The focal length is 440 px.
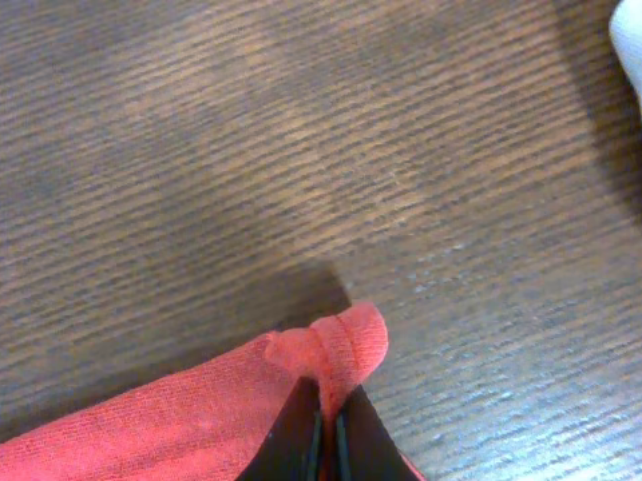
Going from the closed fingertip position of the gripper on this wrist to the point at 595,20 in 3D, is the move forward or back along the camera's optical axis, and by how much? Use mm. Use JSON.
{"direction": "forward", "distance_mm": 19}

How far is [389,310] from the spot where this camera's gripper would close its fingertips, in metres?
0.025

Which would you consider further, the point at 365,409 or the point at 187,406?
the point at 187,406

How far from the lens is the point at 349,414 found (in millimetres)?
73

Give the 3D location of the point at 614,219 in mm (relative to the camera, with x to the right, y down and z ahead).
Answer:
(74, -5, 108)

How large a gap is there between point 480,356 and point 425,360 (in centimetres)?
1.3

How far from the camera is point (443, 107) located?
111mm

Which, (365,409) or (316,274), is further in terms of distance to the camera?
(316,274)

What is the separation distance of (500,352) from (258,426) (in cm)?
6.0

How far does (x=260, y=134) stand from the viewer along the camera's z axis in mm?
109

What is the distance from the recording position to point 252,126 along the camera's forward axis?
0.109 meters

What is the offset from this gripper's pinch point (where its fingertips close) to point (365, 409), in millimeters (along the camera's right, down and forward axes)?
(7, -5, -20)

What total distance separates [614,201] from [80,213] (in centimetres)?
13.3

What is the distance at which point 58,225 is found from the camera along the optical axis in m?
0.106

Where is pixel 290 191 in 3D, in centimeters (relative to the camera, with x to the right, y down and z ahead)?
(-0.7, -1.2, 10.8)

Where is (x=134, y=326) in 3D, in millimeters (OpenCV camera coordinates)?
(-44, 21, 104)

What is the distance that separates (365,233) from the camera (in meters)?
0.107

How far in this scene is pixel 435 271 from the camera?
0.348 feet

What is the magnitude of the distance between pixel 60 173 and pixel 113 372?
1.98 inches

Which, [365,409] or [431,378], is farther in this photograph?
[431,378]

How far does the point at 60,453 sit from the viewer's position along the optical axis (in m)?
0.098

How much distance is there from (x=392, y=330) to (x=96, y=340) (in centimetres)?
7.0

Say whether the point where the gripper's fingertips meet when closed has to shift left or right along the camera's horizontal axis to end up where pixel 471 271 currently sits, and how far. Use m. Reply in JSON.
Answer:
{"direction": "right", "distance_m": 0.036}

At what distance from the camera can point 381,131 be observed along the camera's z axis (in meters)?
0.110

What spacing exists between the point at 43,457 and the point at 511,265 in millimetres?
118
